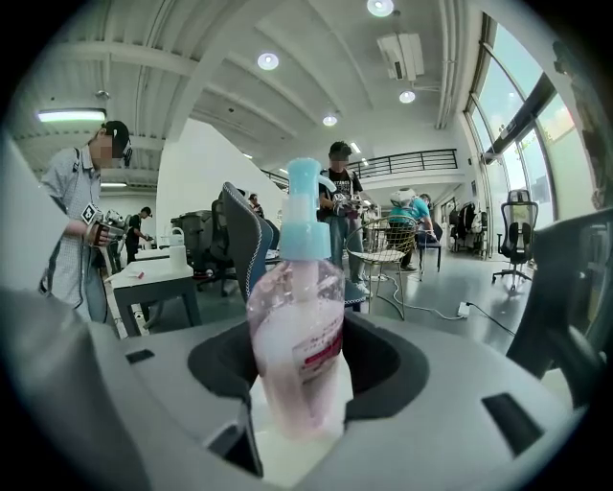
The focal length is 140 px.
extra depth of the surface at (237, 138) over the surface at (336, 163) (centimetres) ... 400
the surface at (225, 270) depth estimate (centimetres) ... 167
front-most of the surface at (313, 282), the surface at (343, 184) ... surface at (313, 282)
